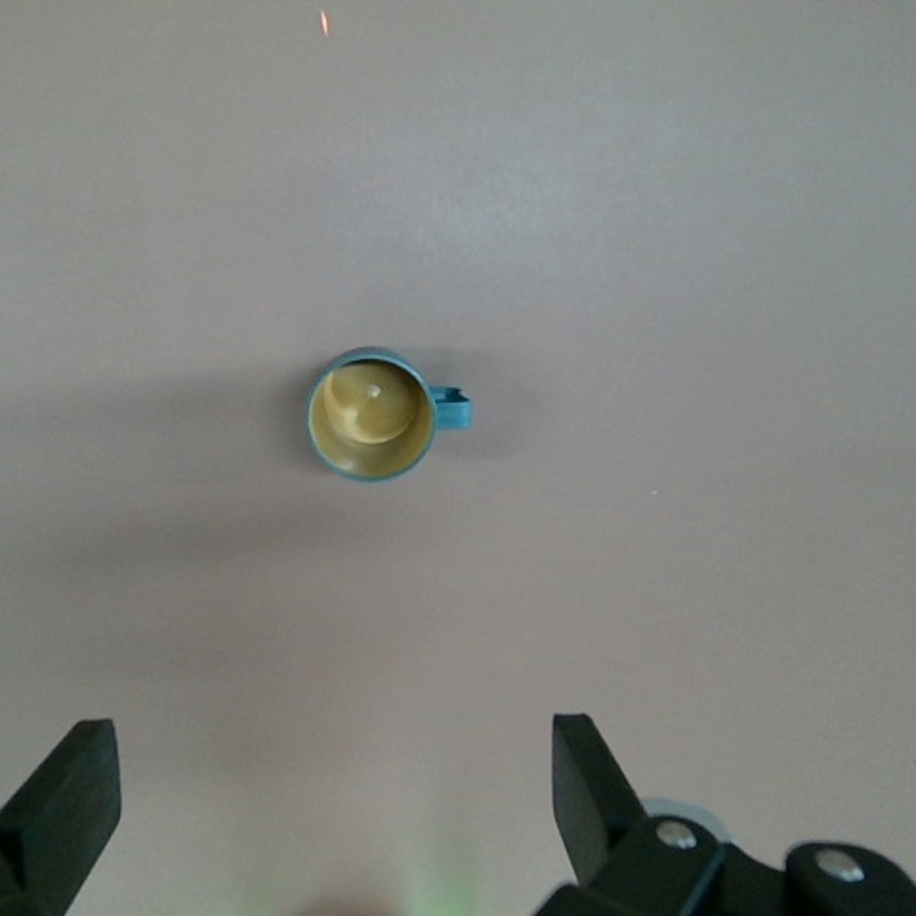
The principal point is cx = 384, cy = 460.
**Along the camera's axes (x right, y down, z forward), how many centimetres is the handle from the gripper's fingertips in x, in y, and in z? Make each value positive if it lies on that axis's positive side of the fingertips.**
(5.8, -9.5, 34.5)

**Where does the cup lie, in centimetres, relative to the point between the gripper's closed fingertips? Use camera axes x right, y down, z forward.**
(0.5, -9.4, 38.1)

